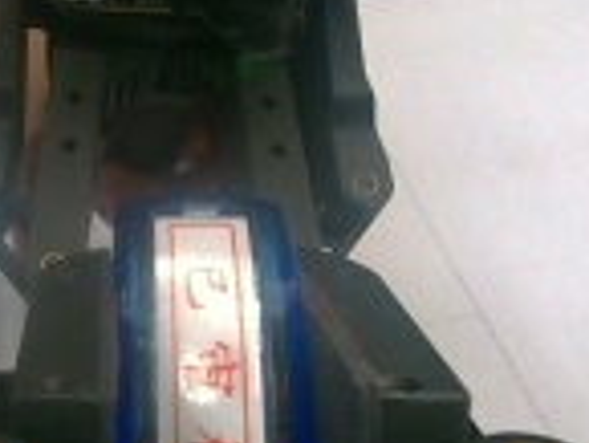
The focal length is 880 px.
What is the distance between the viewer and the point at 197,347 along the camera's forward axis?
83 mm

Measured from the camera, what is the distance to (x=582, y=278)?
0.361 metres

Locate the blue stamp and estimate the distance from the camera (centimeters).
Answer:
(209,440), 7.9 centimeters

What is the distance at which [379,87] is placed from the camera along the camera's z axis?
0.459 metres

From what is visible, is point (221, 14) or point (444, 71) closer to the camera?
point (221, 14)

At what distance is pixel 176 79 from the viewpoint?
7.22 inches

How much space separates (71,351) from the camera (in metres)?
0.079

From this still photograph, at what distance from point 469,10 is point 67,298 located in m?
0.451

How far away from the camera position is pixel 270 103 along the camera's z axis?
0.175m

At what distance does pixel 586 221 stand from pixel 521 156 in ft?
0.152

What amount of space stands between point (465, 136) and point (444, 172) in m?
0.027

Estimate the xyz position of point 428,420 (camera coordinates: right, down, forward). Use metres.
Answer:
(0.011, 0.017, 0.076)

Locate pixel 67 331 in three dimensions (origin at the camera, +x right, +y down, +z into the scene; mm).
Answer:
(-22, 11, 82)

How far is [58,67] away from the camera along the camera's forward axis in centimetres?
16.7

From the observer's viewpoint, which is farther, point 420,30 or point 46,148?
point 420,30

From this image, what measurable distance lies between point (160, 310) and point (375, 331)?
21 mm

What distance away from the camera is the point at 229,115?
0.181 meters

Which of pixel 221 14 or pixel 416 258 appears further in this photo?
pixel 416 258
